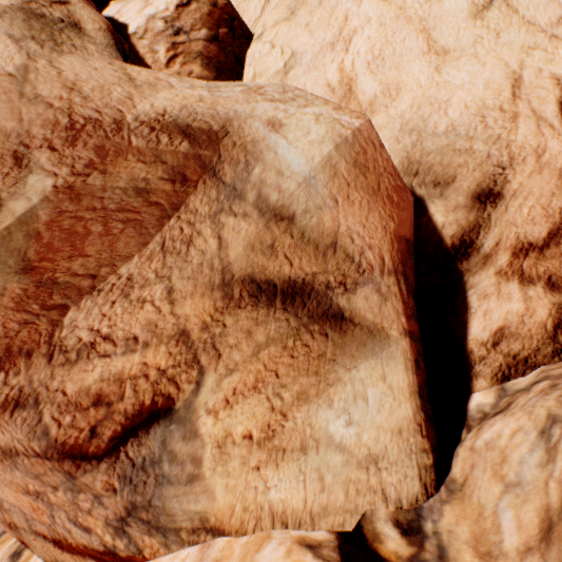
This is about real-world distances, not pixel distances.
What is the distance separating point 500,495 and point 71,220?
5117mm

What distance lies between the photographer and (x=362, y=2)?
243 inches

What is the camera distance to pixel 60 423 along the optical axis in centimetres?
359

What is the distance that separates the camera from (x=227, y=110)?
12.8ft

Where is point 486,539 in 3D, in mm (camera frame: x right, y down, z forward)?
(1786, 2231, 3031)

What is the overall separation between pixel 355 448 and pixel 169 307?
8.51 feet

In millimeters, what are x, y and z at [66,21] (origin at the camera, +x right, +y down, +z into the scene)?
(-2920, -3549, 4454)

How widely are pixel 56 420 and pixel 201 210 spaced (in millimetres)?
2726

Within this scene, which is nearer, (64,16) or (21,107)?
(21,107)

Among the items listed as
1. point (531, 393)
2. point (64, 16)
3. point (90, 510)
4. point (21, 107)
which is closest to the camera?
point (21, 107)

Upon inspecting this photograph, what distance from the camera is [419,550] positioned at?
3.06 m

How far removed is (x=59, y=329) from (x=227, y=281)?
1.88 metres

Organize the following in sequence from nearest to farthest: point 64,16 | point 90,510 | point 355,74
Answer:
point 90,510 < point 64,16 < point 355,74

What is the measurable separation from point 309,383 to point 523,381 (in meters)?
3.20

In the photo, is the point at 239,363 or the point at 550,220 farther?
the point at 550,220

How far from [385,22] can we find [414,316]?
542cm

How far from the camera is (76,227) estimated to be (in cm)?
377

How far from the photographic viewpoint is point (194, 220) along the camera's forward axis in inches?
162

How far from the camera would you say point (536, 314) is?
4633mm

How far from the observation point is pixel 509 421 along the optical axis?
3.75 meters

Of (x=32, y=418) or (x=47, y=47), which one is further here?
(x=47, y=47)

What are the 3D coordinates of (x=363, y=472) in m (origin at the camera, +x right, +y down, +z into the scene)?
(0.87, 2.01, 3.65)

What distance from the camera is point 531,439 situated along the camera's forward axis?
3.27m
